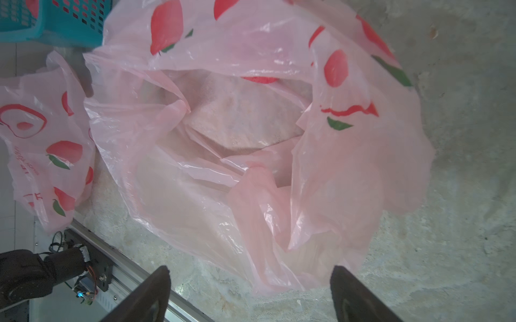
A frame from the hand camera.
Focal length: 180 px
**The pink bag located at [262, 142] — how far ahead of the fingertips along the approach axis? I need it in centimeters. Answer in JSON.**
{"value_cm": 17.3}

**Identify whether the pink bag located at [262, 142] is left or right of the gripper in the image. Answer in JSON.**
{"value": "right"}

